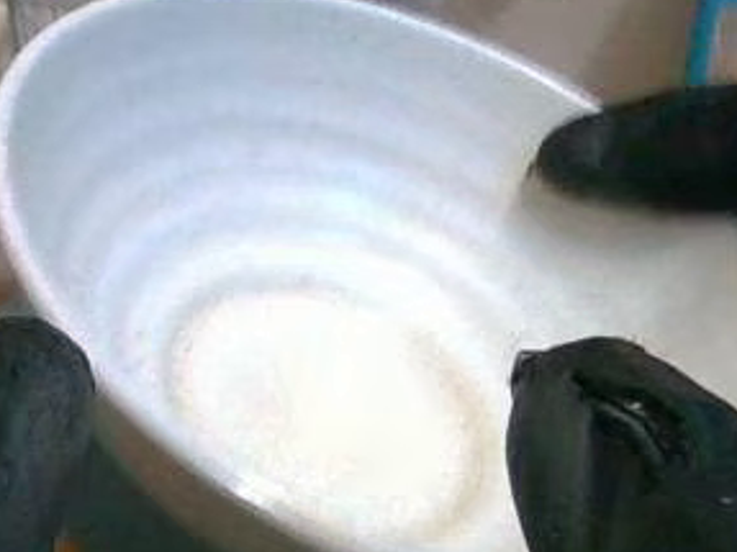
Pick the farther one: the spot at (101, 304) or the spot at (663, 301). spot at (663, 301)
Depth to the spot at (273, 324), please. (in m) Leave out the unit. 0.244
Is the spot at (537, 142) out past 0.55m from the camera? No.
What's the distance to the spot at (60, 419) from the camera position (m)? Leave out the unit. 0.083
From this vantage point, how far off is the spot at (378, 296) (m)? Leave out the unit. 0.266
Distance of the spot at (681, 201) from the lens (m)? Leave out the unit. 0.252
